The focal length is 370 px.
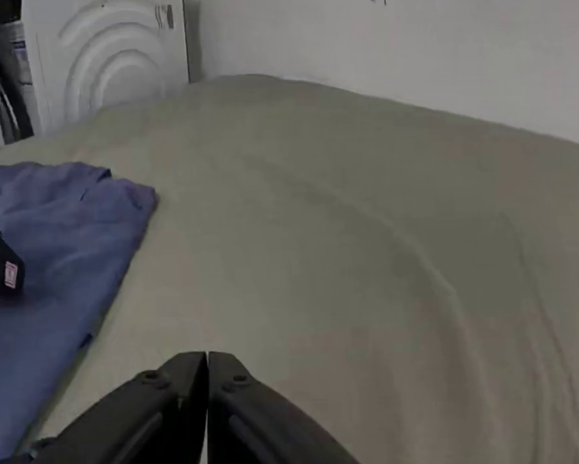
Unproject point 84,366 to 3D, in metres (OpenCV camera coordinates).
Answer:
(-0.133, 0.095, 0.217)

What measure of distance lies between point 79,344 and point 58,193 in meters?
0.256

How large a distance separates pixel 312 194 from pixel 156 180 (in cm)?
19.5

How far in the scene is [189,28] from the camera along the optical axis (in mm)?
1160

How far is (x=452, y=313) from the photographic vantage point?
0.276 metres

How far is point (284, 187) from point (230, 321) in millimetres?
214

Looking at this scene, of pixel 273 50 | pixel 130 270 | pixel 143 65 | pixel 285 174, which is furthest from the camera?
pixel 273 50

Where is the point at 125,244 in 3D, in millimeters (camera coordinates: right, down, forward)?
(-154, 14, 329)

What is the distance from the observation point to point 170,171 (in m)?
0.468

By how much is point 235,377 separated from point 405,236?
29.9 cm

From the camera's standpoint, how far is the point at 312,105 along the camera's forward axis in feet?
2.550

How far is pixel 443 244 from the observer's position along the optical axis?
1.164 feet

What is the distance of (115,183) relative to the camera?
406 millimetres

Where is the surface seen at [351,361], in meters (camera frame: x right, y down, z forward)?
(0.043, 0.085, 0.241)

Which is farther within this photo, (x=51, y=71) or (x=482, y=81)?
(x=482, y=81)

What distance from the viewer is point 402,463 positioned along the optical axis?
0.181m

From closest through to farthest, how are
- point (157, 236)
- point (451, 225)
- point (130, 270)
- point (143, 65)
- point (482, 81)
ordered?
1. point (130, 270)
2. point (157, 236)
3. point (451, 225)
4. point (482, 81)
5. point (143, 65)

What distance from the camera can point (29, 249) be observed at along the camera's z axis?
306 millimetres

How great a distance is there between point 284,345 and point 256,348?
0.062 ft

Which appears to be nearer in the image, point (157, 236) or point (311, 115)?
point (157, 236)

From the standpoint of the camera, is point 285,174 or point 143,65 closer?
point 285,174

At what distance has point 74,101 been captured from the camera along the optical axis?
0.760 meters

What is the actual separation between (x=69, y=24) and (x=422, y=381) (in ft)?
3.068
